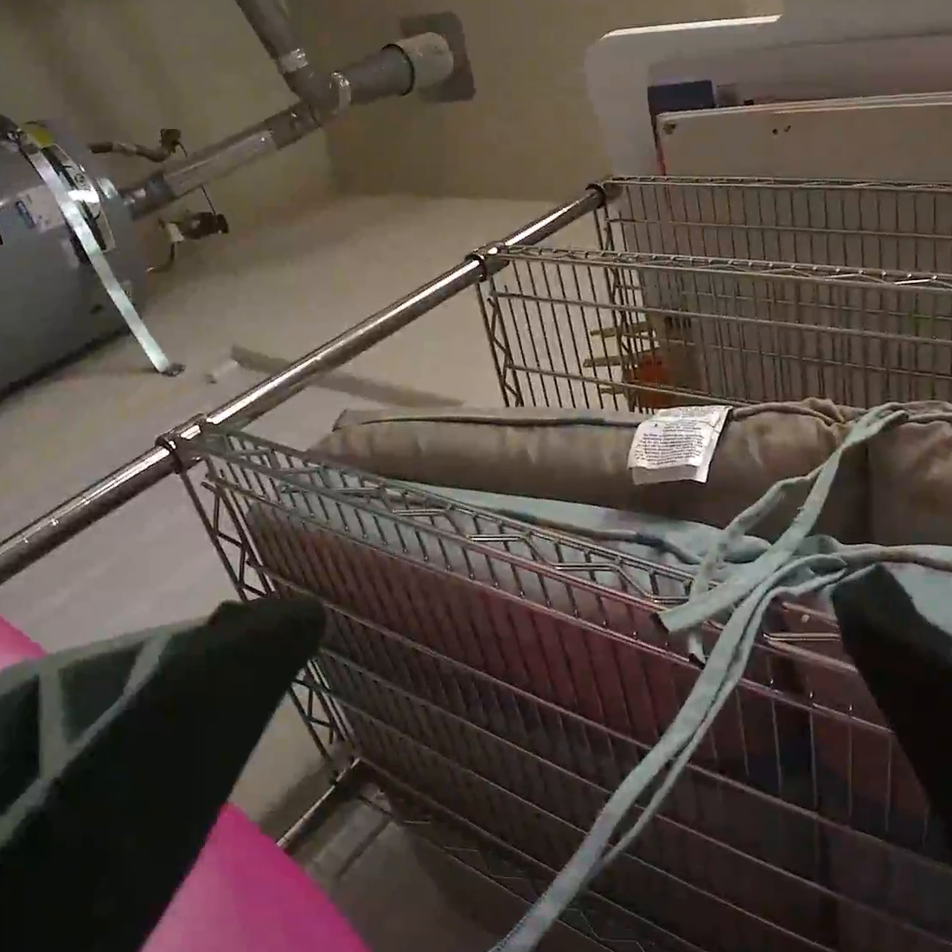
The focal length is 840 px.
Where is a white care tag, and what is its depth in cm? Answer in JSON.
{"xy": [673, 444], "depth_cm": 52.9}
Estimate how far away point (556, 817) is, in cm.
63.0
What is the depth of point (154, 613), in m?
1.323
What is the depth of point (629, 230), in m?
1.109
